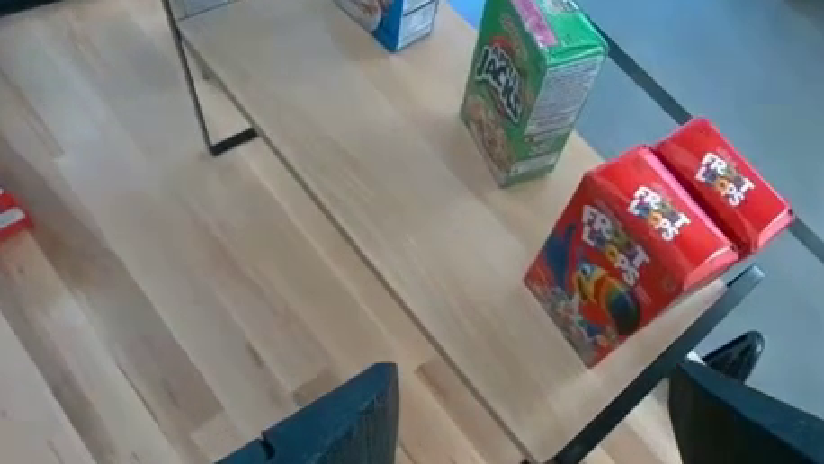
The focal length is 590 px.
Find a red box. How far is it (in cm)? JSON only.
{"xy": [637, 249], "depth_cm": 28.3}
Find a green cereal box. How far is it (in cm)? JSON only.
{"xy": [540, 49], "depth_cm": 31.5}
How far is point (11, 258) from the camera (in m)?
0.462
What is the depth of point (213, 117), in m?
0.560
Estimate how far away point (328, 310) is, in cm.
50.4
